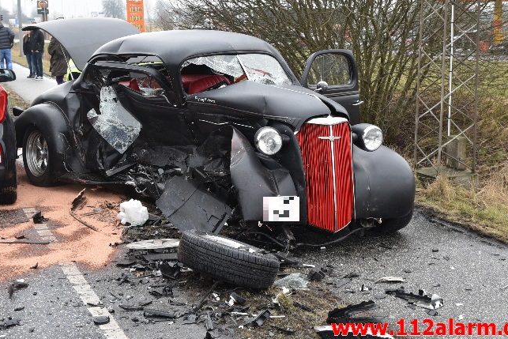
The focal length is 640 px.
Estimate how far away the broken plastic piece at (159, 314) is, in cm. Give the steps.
Edge pixels: (143, 313), (176, 315)
Real size ≈ 21.8 cm
Size in the image = √((176 − 143)² + (315 − 313)²) = 33 px
Depth = focal length × real size ÷ size in the image = 640 × 21.8 ÷ 33 = 422.8 cm
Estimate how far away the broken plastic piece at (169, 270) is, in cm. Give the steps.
Edge pixels: (158, 268), (181, 268)
Real size ≈ 17.9 cm
Size in the image = 181 − 158 = 23 px
Depth = focal length × real size ÷ size in the image = 640 × 17.9 ÷ 23 = 498.1 cm
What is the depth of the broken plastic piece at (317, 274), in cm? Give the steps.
Edge pixels: (307, 275), (325, 275)
Real size ≈ 14.4 cm
Size in the image = 325 − 307 = 18 px
Depth = focal length × real size ÷ size in the image = 640 × 14.4 ÷ 18 = 512.0 cm
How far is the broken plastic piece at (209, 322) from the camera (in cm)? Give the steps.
Edge pixels: (207, 311), (210, 331)
Real size ≈ 13.1 cm
Size in the image = √((210 − 207)² + (331 − 311)²) = 20 px
Depth = focal length × real size ÷ size in the image = 640 × 13.1 ÷ 20 = 419.2 cm
